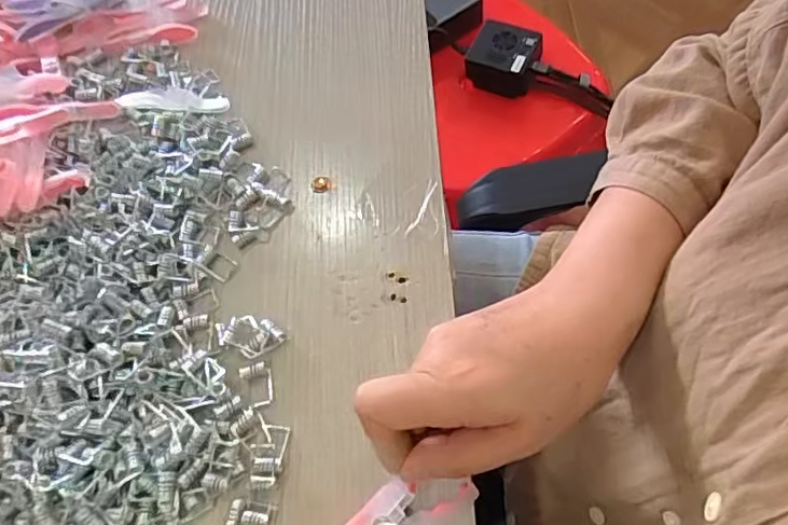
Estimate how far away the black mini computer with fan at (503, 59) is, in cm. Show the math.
Endpoints: (514, 25), (490, 93)
True size: about 9.0 cm
Apparent size = sqrt((514 - 490)^2 + (93 - 25)^2) = 72 px
Focal length: about 610 px
Distance from the camera = focal length * true size / apparent size = 610 * 9.0 / 72 = 76.2 cm
